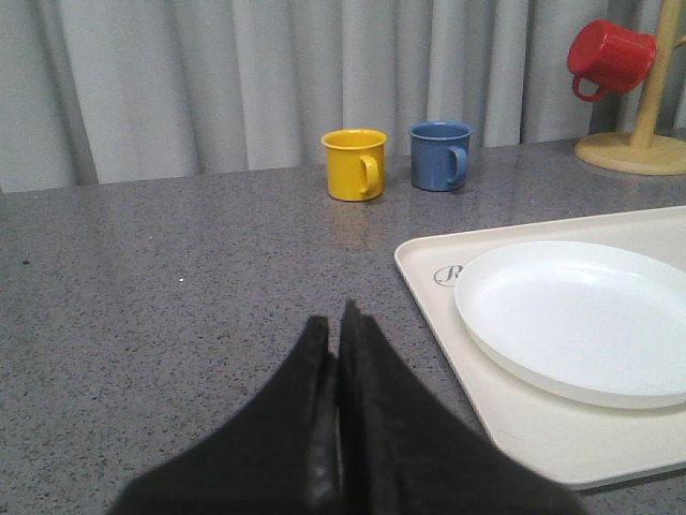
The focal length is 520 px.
The estimated width of the red mug is 92 mm.
Between the red mug and the round shallow white plate, the one lying at greater depth is the red mug.
Between the tray near [584, 445] and the round shallow white plate near [582, 319], the distance is 119 mm.
